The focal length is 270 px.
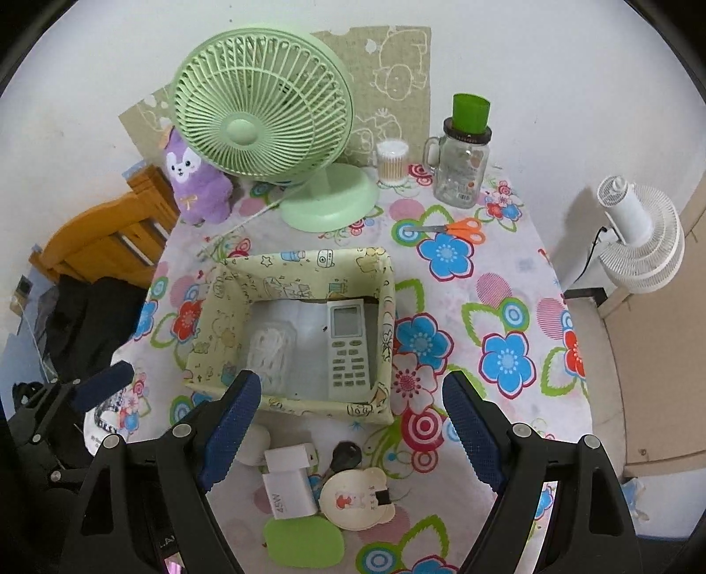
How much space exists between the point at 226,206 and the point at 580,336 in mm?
1464

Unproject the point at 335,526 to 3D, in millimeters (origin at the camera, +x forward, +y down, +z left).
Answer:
(222, 243, 17)

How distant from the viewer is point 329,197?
427mm

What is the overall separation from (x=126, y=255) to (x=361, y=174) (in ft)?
2.533

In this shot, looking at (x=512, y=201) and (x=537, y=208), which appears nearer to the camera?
(x=512, y=201)

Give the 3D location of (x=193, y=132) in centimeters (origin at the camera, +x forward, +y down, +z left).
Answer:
(22.5, -19.2, 17.8)

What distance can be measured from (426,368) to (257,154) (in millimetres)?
309

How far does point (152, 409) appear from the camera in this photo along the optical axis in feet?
1.028

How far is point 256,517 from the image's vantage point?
23.6cm

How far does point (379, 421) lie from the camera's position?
0.230 meters

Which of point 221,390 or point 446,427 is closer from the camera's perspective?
point 221,390

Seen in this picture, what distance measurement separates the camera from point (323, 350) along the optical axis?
0.322 meters

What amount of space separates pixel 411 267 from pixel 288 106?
0.845 feet

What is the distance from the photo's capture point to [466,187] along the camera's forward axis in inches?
14.37

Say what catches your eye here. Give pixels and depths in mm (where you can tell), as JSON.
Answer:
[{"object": "green oval case", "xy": [305, 541]}, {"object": "desk", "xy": [508, 274], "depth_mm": 344}, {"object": "cotton-swab tub", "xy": [392, 161], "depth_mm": 407}, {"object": "black key", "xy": [347, 455], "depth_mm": 265}, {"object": "glass mug jar", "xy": [463, 172]}, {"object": "round bear-print mirror", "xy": [355, 497]}]

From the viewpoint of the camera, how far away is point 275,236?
1.423ft

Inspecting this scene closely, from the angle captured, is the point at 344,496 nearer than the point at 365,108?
Yes

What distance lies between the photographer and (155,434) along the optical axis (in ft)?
0.963
